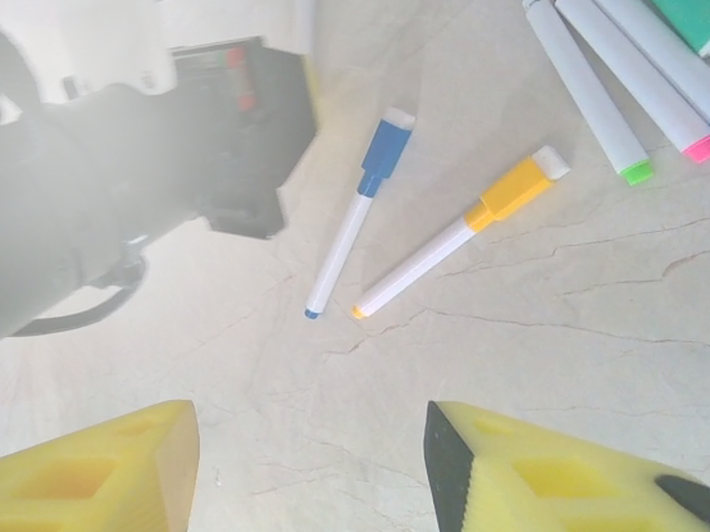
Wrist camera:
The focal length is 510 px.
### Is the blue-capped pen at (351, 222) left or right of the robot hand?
Right.

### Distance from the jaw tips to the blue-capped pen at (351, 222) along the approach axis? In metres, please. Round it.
0.15 metres.

